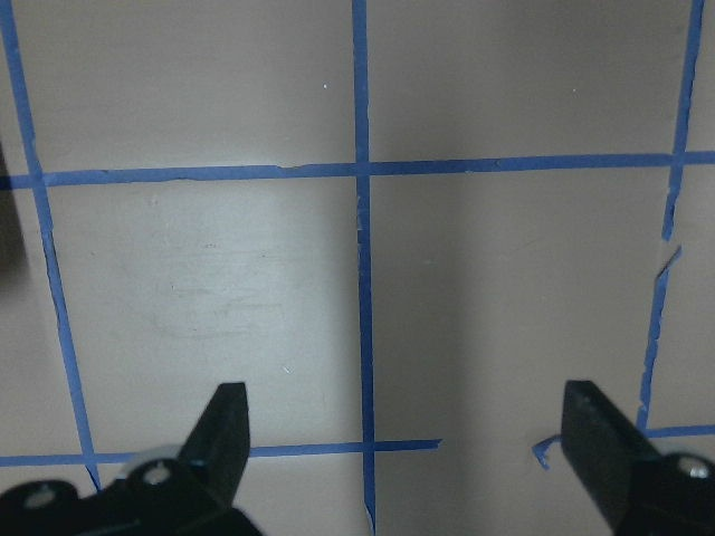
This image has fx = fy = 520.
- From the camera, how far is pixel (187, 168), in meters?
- 0.382 m
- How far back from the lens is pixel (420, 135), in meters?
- 0.382 m
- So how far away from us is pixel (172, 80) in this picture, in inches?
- 14.4 in
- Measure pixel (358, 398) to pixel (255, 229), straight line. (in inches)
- 6.5 in
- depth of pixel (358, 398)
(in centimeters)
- 43.9 cm
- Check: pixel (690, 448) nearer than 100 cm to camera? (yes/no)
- yes
